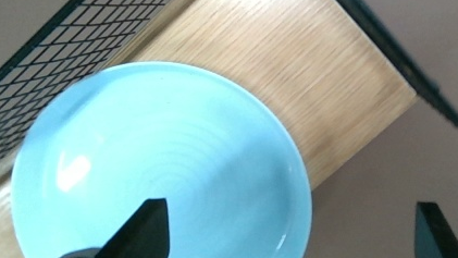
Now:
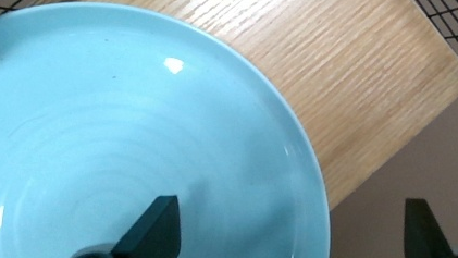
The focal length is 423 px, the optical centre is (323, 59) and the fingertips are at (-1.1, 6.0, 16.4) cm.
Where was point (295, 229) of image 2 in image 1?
[290, 201]
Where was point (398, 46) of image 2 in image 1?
[361, 76]
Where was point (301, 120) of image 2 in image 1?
[292, 128]
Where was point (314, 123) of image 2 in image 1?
[303, 129]
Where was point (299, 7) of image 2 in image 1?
[290, 50]
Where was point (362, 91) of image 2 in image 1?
[336, 108]
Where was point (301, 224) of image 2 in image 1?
[293, 197]
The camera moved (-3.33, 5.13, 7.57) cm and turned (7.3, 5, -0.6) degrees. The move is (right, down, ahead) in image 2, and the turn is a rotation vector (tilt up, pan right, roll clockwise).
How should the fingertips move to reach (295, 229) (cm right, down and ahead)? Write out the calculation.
Match in image 1: (290, 201)
Lens distortion: small
With the camera's turn undone = (290, 201) rotated by (-7.3, -5, 0.6) degrees = (248, 265)
Disparity in x = 248 - 295 = -47 px
Pixels from centre = 248 - 323 = -75 px
Depth = (focal length · move right - pixels from centre · move ahead) / disparity = (423 · (-3.33) - (-75) · 7.57) / (-47) = (-1408.59 - (-567.75)) / (-47) = -840.84 / (-47) = 17.9 cm
Right of the camera = (x - centre x) · depth / focal length = (295 - 323) · 17.9 / 423 = -1.2 cm
Down from the camera = (y - centre y) · depth / focal length = (229 - 59) · 17.9 / 423 = 7.2 cm
From the fingertips = (right, down, depth) - fingertips = (-1.2, 7.2, 17.9) - (-1.1, 6.0, 16.4) = (-0.1, 1.2, 1.5) cm
Between the fingers? maybe
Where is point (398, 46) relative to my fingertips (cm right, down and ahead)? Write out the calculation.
Match in image 1: (361, 76)
Lens distortion: small
With the camera's turn undone = (361, 76) rotated by (-7.3, -5, 0.6) degrees = (324, 131)
Disparity in y = 131 - 46 = 85 px
Pixels from centre = 131 - 59 = 72 px
Depth = (focal length · move down - pixels from centre · move ahead) / disparity = (423 · 5.13 - 72 · 7.57) / 85 = (2169.99 - 545.04) / 85 = 1624.95 / 85 = 19.1 cm
Right of the camera = (x - centre x) · depth / focal length = (398 - 323) · 19.1 / 423 = 3.4 cm
Down from the camera = (y - centre y) · depth / focal length = (46 - 59) · 19.1 / 423 = -0.6 cm
From the fingertips = (right, down, depth) - fingertips = (3.4, -0.6, 19.1) - (-1.1, 6.0, 16.4) = (4.5, -6.6, 2.7) cm
Between the fingers? no
